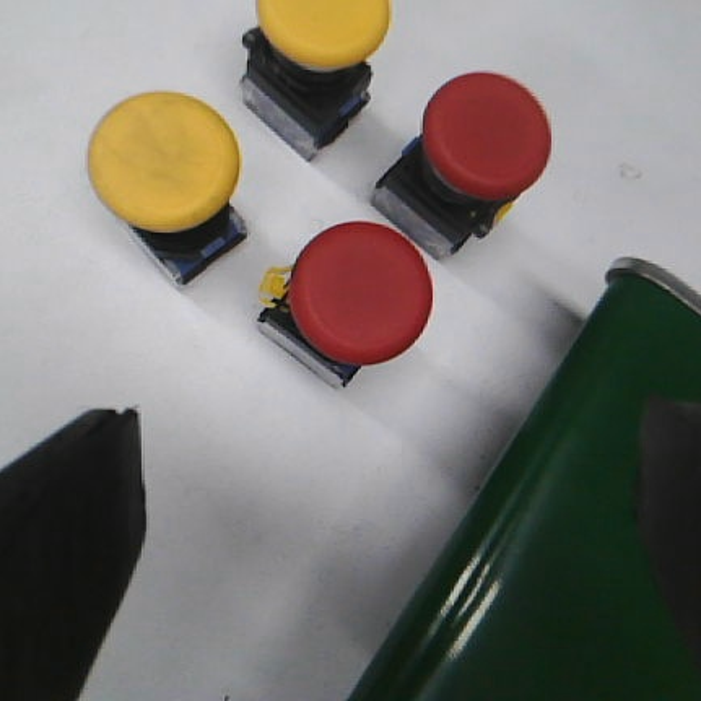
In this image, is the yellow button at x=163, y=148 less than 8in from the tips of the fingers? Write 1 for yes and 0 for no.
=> 1
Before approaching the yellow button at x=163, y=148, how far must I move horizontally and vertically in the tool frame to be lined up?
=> left by 2.2in and up by 1.2in
